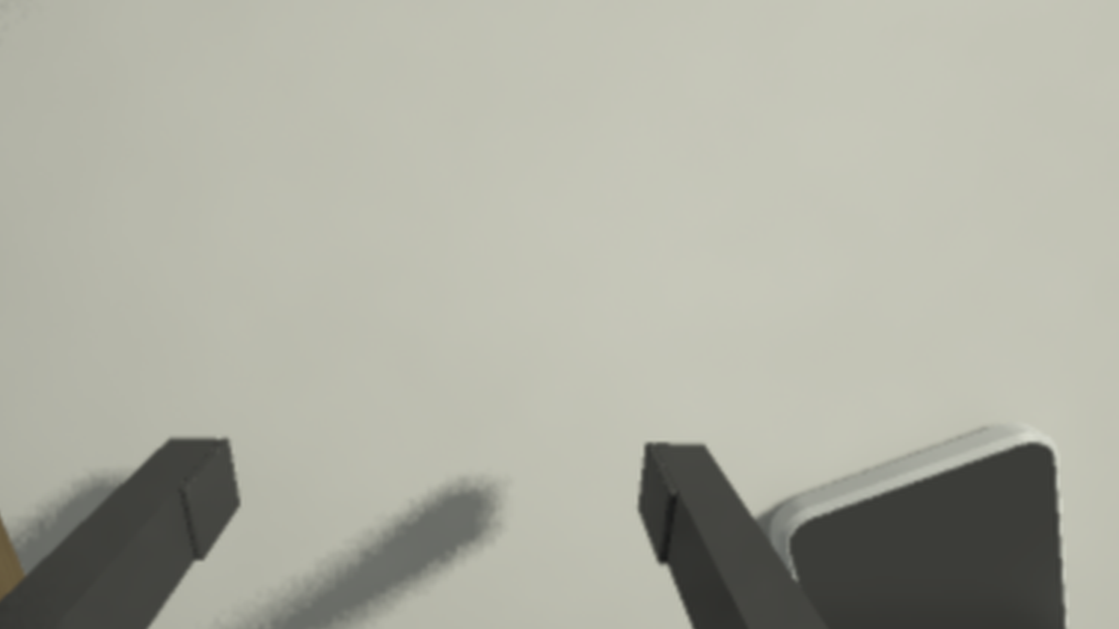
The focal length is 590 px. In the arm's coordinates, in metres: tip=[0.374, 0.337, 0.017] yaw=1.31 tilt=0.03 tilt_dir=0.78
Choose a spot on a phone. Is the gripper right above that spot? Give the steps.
Phone: pixel (951, 606)
Going straight down, the gripper lands at: (445, 402)
Error right in the picture ≈ 0.143 m
Error up in the picture ≈ -0.061 m
Picture right, in the arm's axes = (cos(yaw), sin(yaw)) = (cos(1.31), sin(1.31)) = (0.258, 0.966)
Picture up, in the arm's axes = (-sin(yaw), cos(yaw)) = (-0.966, 0.258)
Move = error right × picture right + error up × picture up = 0.143 × (0.258, 0.966) + (-0.061) × (-0.966, 0.258) = (0.096, 0.122) m
Goal = tip + move = (0.374, 0.337) + (0.096, 0.122) = (0.470, 0.459) m
Length of the move = √(0.096² + 0.122²) = 0.155 m
Lined up (within 0.02 m)? 0.155 ≥ 0.02, so no
